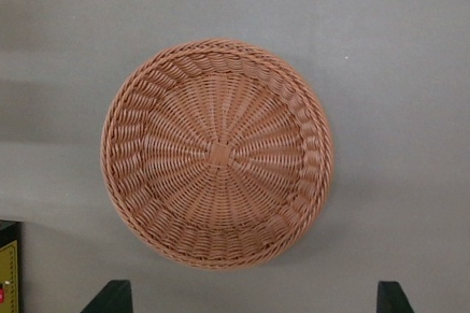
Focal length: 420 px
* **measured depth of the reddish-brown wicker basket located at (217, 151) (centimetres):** 56.7
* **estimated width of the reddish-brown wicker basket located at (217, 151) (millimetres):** 290
